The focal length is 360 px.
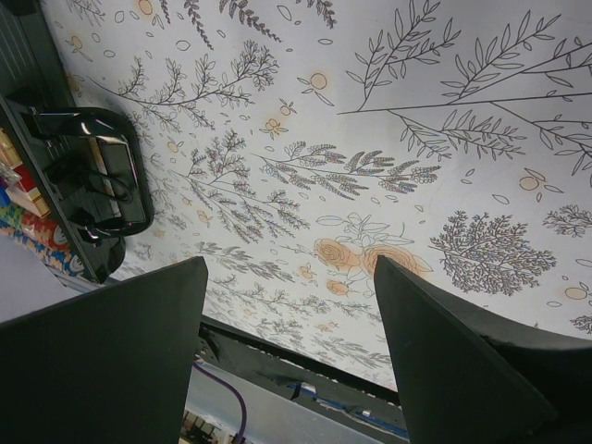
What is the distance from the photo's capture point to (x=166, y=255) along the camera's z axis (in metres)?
0.397

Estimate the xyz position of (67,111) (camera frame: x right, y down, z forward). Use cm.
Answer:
(-15.4, -7.6, 24.3)

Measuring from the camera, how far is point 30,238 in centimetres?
35.3

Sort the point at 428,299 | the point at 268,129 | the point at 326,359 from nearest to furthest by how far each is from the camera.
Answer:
the point at 428,299
the point at 268,129
the point at 326,359

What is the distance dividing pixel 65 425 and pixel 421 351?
8.5 cm

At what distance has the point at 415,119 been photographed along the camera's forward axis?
0.166 metres

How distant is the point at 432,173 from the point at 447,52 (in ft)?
0.189

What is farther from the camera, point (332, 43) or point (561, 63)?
point (332, 43)

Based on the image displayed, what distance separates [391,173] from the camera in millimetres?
192

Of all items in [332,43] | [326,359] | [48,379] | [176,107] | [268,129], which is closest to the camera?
[48,379]

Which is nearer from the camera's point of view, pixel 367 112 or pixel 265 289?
pixel 367 112

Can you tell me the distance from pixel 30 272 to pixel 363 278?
67.4cm

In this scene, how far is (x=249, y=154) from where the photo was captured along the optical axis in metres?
0.233

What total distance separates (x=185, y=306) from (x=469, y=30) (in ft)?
0.472

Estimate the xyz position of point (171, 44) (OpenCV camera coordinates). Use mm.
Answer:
(-70, -101, 204)

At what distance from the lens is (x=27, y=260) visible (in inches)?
25.79

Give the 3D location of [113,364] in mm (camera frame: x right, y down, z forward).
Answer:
(-42, 33, 84)

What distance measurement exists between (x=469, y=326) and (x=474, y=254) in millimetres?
139

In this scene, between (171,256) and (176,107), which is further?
(171,256)

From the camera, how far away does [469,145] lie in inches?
6.39

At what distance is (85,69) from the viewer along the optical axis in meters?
0.254

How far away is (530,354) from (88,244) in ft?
1.265

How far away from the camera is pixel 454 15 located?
13.3cm
